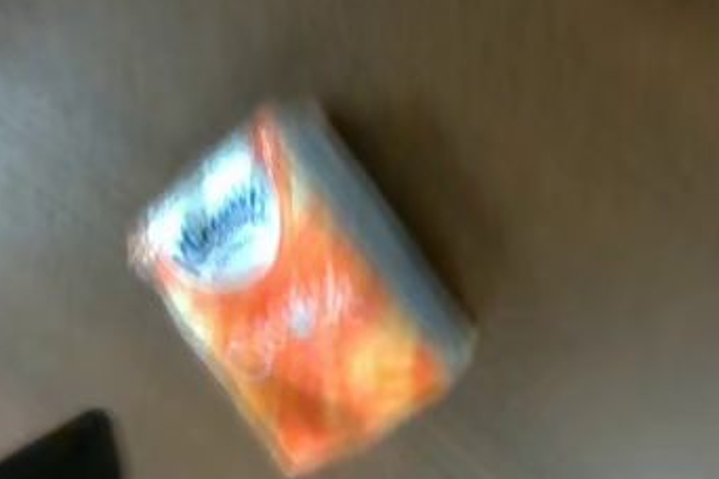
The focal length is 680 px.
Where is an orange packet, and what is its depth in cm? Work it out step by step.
Location: (322, 326)
Endpoints: (204, 158), (395, 425)
Span in pixels = sqrt((395 - 204)^2 + (425 - 158)^2) = 328 px
Real span: about 7.8 cm
Depth = focal length * real span / span in pixels = 680 * 7.8 / 328 = 16.2 cm
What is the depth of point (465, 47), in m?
0.165
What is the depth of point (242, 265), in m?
0.158
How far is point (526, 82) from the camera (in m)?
0.164
